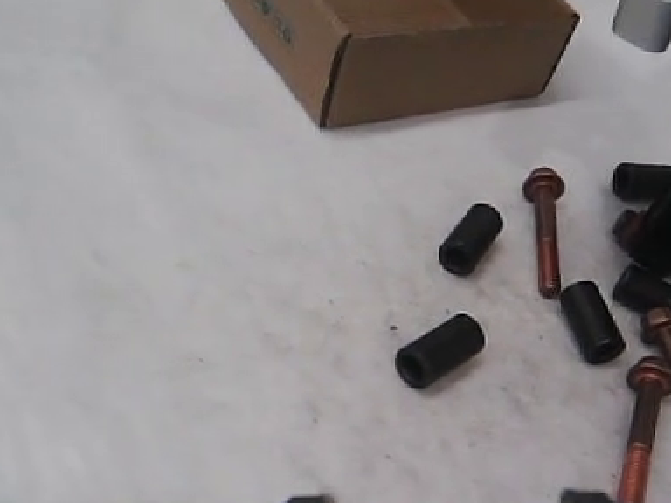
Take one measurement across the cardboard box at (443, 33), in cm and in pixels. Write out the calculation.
Physical span ≈ 16.6 cm
Edges: (249, 33), (570, 33)
Apparent span = 570 − 249 = 321 px
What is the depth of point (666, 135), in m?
0.507
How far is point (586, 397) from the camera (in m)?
0.353
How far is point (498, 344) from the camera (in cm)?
35.7
